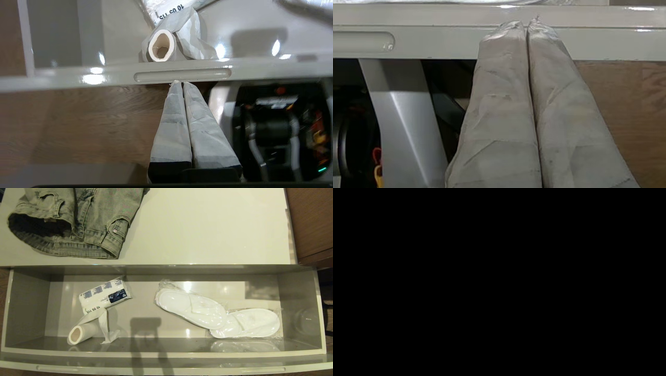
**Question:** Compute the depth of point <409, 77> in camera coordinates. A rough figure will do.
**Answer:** Somewhere near 56 centimetres.

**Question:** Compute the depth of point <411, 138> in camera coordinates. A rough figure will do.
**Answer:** Somewhere near 56 centimetres.

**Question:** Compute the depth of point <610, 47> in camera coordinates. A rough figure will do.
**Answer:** Somewhere near 22 centimetres.

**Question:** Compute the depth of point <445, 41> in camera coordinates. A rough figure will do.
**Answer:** Somewhere near 21 centimetres.

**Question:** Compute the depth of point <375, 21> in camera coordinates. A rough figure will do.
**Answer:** Somewhere near 22 centimetres.

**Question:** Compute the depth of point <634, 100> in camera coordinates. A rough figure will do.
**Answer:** Somewhere near 81 centimetres.

